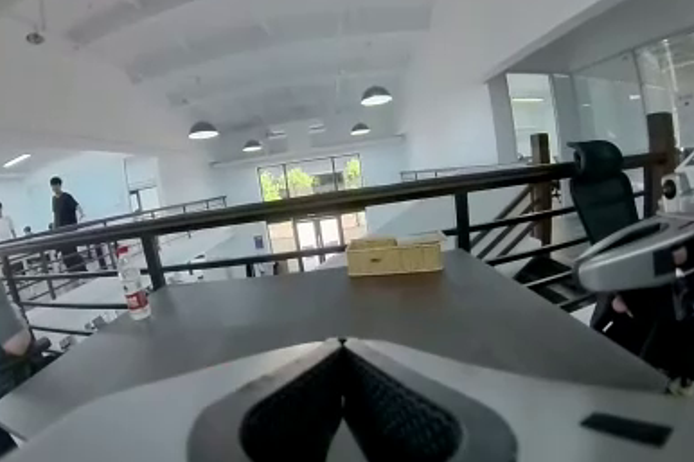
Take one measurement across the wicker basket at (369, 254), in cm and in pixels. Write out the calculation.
Actual span: about 29.9 cm
Edges: (347, 257), (441, 255)
Apparent span = sqrt((441 - 347)^2 + (257 - 255)^2) = 94 px
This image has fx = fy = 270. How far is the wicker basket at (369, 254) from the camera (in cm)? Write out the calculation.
Distance from the camera = focal length * actual span / apparent span = 270 * 29.9 / 94 = 85.9 cm
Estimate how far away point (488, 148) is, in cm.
376.1
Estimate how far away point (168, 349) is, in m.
0.552
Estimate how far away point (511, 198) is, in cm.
274.9
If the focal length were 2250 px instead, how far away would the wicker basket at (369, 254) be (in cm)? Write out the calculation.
Distance from the camera = focal length * actual span / apparent span = 2250 * 29.9 / 94 = 715.7 cm
